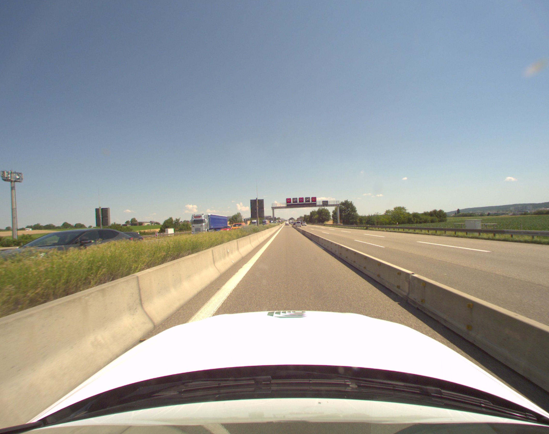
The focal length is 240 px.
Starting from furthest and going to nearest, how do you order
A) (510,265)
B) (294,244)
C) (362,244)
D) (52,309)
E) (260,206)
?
(260,206), (294,244), (362,244), (510,265), (52,309)

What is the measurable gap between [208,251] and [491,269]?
850cm

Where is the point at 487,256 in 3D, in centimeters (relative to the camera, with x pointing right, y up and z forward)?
(884, -160, 937)

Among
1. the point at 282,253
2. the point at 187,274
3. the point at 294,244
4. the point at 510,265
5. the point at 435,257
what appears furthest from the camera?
the point at 294,244

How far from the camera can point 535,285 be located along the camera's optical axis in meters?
5.10

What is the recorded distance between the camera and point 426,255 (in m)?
9.93

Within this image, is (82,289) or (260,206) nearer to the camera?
(82,289)

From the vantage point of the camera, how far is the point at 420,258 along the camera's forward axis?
9225mm

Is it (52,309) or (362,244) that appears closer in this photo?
(52,309)

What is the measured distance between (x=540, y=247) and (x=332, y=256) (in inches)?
452

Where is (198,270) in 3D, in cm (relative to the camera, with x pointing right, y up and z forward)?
(-184, -128, 581)

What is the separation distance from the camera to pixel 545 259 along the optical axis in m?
8.26

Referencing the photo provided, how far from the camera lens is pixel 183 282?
4.96 metres

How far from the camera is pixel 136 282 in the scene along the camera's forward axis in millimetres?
3512

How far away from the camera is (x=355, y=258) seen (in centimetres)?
780

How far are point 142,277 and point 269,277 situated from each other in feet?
11.7

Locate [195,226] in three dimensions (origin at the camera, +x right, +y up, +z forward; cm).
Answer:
(-1410, -169, 4261)

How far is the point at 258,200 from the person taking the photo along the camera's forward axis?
106ft

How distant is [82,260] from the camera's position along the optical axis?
12.9 feet

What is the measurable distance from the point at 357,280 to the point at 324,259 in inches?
133

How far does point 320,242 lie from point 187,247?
10578 mm

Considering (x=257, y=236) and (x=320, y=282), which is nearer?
(x=320, y=282)

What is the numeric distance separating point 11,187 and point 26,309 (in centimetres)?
11450
